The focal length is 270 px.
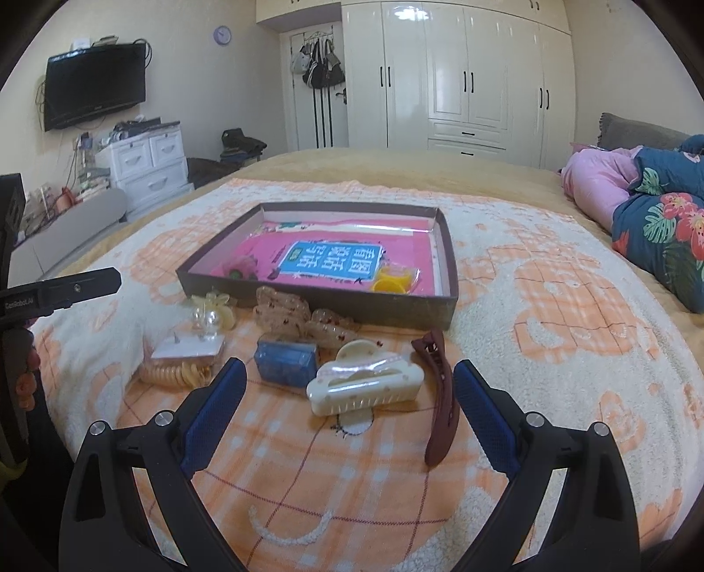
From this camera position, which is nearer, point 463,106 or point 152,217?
point 152,217

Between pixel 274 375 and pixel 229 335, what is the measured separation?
7.6 cm

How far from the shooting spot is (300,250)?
358mm

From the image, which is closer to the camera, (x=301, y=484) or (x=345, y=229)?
(x=301, y=484)

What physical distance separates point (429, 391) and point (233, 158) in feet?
8.017

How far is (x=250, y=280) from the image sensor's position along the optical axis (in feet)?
0.797

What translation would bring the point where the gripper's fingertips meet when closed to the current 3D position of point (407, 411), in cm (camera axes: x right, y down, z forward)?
(3.8, 4.5, 3.7)

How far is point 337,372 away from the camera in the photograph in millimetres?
172

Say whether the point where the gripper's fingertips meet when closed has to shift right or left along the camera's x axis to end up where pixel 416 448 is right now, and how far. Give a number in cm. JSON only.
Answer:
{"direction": "right", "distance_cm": 4.0}

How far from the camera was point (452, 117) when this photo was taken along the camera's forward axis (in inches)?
80.71

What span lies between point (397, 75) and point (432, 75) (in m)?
0.339

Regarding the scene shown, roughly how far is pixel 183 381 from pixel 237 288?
10.8 centimetres

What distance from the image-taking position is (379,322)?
24.0 cm

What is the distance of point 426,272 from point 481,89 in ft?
8.643

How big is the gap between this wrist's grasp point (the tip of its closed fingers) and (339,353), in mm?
50

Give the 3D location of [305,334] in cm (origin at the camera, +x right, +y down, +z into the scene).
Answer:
(-3.3, 3.3, 19.7)

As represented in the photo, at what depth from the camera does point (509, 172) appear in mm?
1015

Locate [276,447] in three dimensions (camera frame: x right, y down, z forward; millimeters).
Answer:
(-45, 98, 144)

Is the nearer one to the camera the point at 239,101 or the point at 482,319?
the point at 482,319

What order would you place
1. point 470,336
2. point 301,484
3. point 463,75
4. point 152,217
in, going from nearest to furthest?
point 301,484 < point 470,336 < point 152,217 < point 463,75

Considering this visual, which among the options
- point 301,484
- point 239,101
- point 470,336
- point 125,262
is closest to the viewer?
point 301,484

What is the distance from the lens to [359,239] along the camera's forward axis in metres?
0.385

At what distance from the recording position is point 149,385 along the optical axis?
17.5 centimetres

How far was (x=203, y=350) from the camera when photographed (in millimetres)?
194

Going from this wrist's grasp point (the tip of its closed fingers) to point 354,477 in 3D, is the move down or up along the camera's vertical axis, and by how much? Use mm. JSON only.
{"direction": "down", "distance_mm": 71}

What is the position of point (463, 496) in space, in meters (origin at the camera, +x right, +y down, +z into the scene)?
(0.065, 0.117, 0.109)

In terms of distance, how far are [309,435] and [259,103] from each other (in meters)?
3.262
